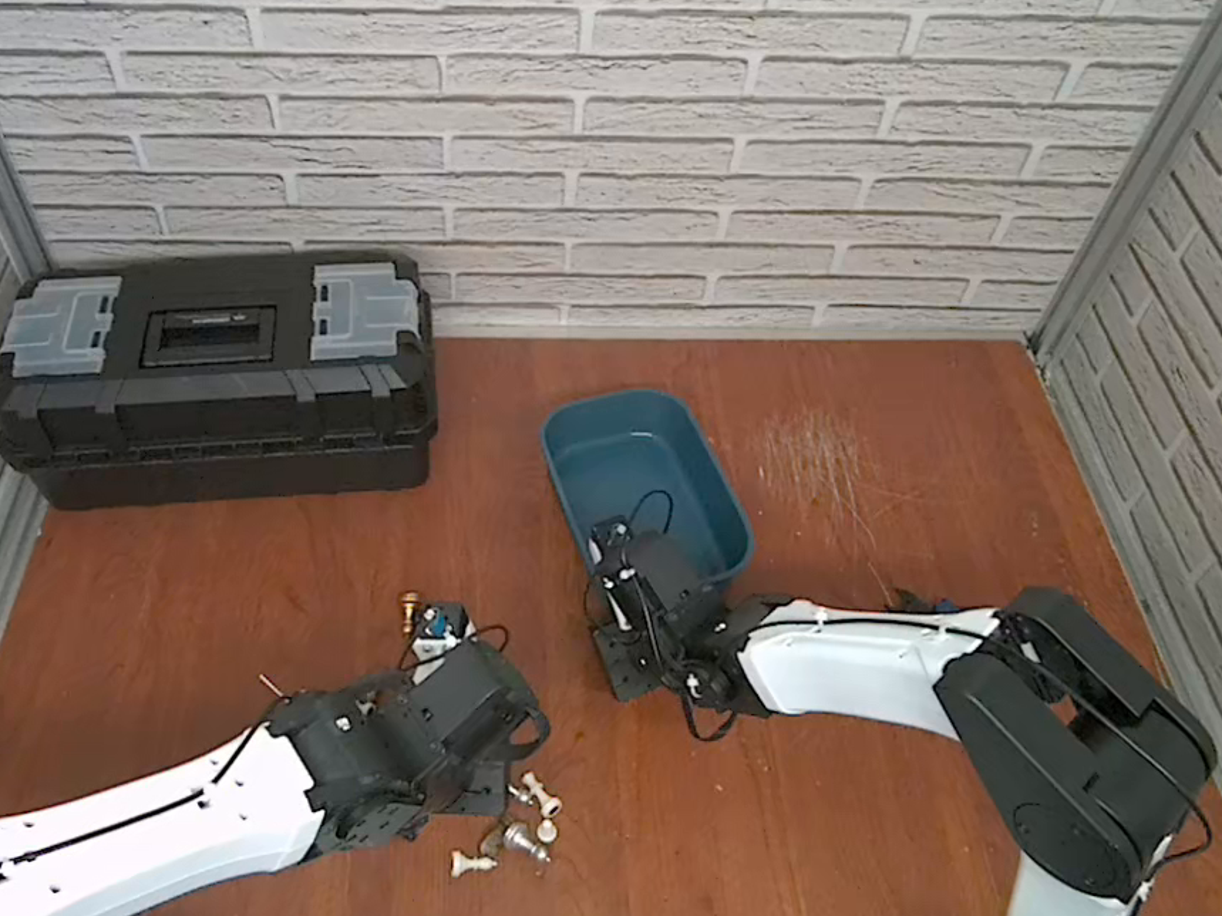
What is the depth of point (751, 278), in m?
1.215
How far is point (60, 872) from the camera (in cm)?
46.0
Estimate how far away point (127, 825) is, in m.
0.485
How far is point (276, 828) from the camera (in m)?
0.526
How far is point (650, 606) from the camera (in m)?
0.770
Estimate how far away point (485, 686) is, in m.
0.615
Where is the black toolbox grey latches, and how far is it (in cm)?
(255, 377), 95.4 cm
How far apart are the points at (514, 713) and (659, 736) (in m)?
0.342
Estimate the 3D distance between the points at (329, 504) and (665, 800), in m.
0.446
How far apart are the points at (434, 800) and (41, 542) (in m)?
0.593
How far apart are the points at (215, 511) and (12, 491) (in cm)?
25.4
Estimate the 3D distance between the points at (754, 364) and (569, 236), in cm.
26.9
